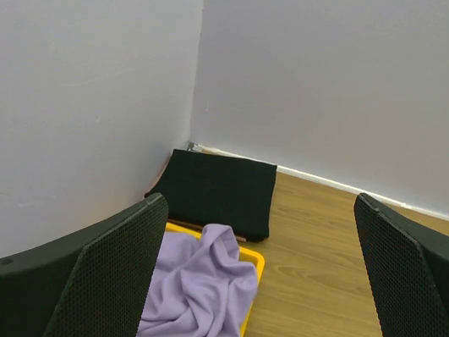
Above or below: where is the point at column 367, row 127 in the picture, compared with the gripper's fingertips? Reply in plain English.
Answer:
In the picture, the point at column 367, row 127 is above the gripper's fingertips.
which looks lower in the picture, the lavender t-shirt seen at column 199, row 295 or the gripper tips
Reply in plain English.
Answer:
The lavender t-shirt seen at column 199, row 295 is lower in the picture.
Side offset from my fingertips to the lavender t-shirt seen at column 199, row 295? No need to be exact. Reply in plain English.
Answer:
Approximately 8 centimeters to the left.
